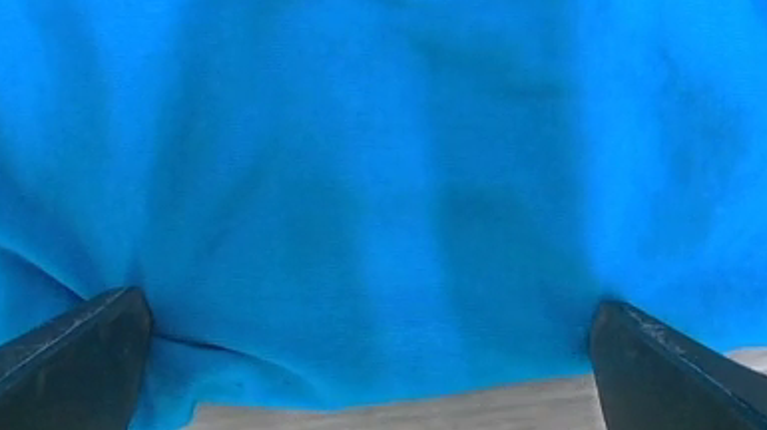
Distance from the claw tips to the blue cloth near (387, 60) is estimated at 5 cm.
